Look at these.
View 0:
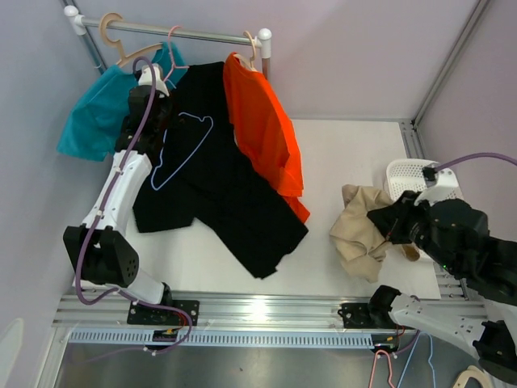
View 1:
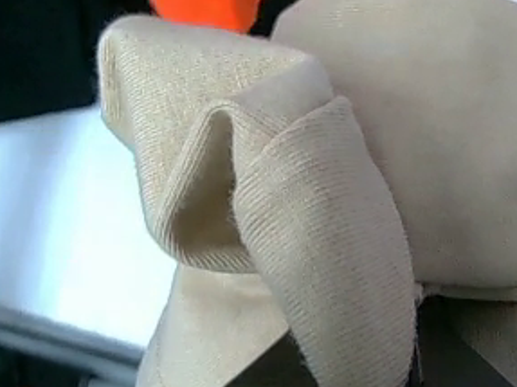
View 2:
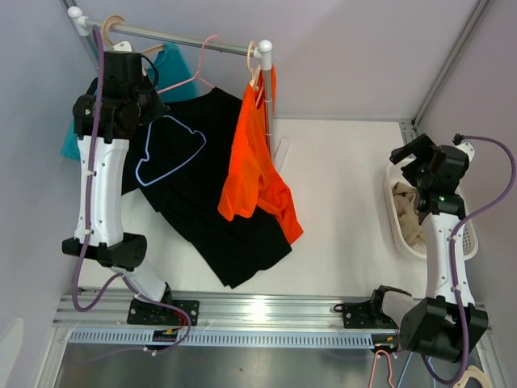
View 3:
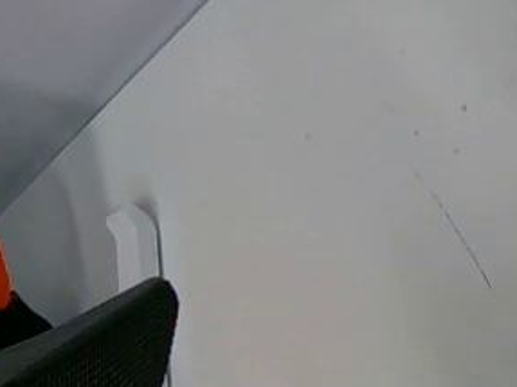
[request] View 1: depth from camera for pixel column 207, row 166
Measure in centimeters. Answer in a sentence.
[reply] Along the camera's viewing axis, pixel column 207, row 166 is 10.7 cm out.
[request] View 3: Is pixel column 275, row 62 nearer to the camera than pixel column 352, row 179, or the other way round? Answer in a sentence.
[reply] Between pixel column 275, row 62 and pixel column 352, row 179, the nearer to the camera turns out to be pixel column 352, row 179.
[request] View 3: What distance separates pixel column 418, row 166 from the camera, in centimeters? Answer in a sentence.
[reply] The camera sees pixel column 418, row 166 at a depth of 42.8 cm.
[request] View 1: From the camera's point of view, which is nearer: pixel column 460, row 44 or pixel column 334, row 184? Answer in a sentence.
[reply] Looking at pixel column 460, row 44 and pixel column 334, row 184, what sits nearer the lens is pixel column 334, row 184.
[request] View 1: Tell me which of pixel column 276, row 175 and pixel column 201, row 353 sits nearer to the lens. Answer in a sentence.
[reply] Between pixel column 201, row 353 and pixel column 276, row 175, the nearer to the camera turns out to be pixel column 276, row 175.
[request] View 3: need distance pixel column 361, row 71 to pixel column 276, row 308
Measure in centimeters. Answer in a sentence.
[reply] The estimated distance from pixel column 276, row 308 to pixel column 361, row 71 is 17.2 cm.
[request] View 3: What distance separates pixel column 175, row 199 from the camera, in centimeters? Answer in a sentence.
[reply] The z-distance from the camera to pixel column 175, row 199 is 58.4 cm.
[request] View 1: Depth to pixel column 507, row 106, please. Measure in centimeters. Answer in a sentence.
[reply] Looking through the camera, pixel column 507, row 106 is about 14.3 cm away.
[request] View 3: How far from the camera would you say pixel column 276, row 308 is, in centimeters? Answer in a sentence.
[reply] The z-distance from the camera to pixel column 276, row 308 is 48.8 cm.
